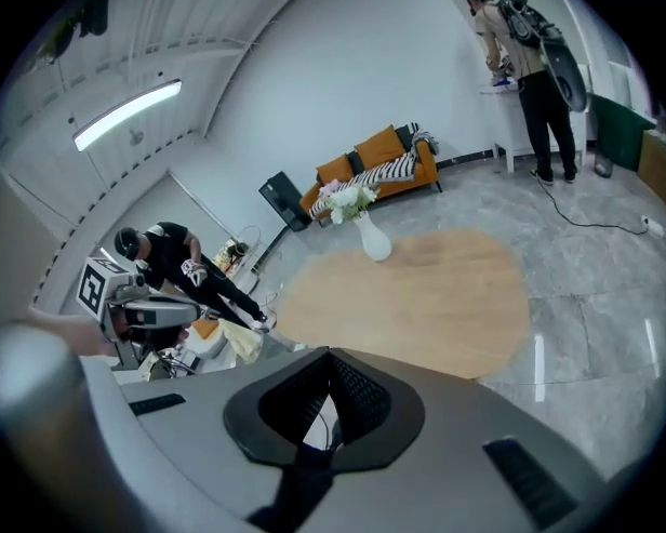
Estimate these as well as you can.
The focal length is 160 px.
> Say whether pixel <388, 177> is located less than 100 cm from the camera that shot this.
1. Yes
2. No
2.
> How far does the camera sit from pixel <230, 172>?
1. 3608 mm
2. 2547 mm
2.
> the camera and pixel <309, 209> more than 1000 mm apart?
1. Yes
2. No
1.
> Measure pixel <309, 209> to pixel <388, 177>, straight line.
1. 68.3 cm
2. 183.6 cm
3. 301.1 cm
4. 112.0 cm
4.
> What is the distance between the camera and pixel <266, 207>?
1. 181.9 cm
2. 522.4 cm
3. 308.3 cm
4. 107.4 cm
3.
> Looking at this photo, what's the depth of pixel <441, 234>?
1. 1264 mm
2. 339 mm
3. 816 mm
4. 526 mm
4.
